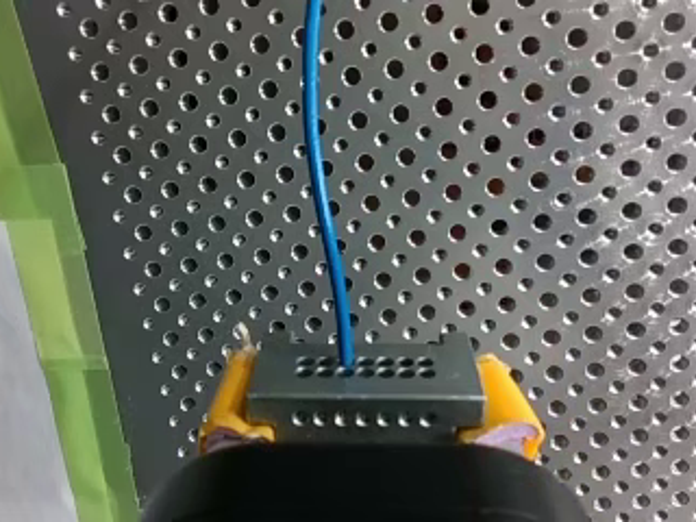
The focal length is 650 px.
Question: What is the true 3D distance from pixel (75, 486) to pixel (16, 238) (centimetres)? Roughly is fine.
Answer: around 16 centimetres

Question: I'd like to know the distance between pixel (27, 444) and pixel (457, 262). I need it in centimetres. Roughly is fine.
Answer: around 28 centimetres

Question: What's the z-distance of pixel (75, 486) from the camera (centimetres)? Roughly is fine.
Answer: around 40 centimetres

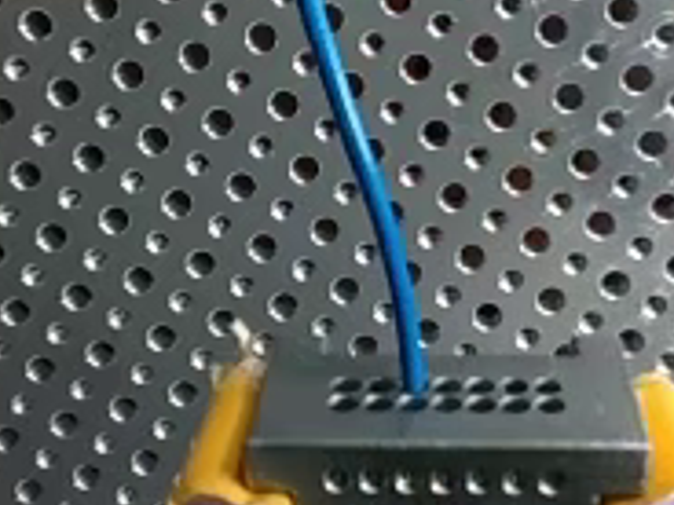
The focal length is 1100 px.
Question: What is the true 3D distance from pixel (188, 298) to pixel (313, 254) (centimetres)? Roughly is fine.
Answer: around 4 centimetres

Question: I'd like to know the distance between pixel (547, 16) and pixel (104, 386). I need it in centimetres. Roughly is fine.
Answer: around 18 centimetres

Question: What's the z-distance of pixel (23, 484) from the camera (centimetres)? Roughly is fine.
Answer: around 37 centimetres

